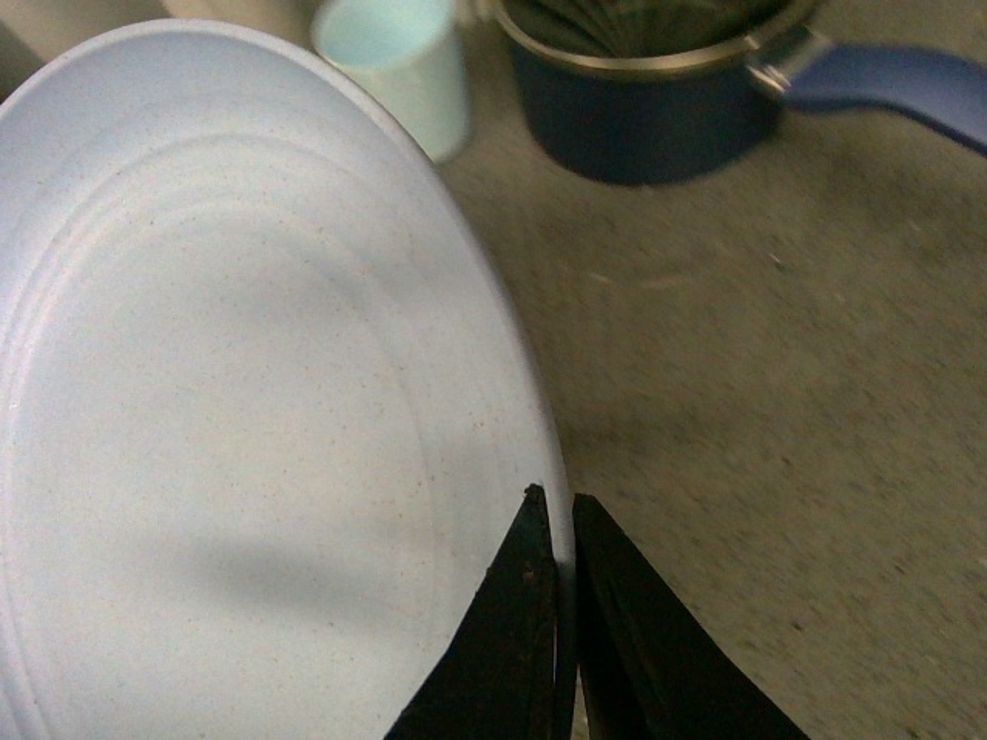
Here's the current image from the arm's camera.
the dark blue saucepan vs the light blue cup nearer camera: the dark blue saucepan
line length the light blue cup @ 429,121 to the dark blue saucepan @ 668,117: 13.4 cm
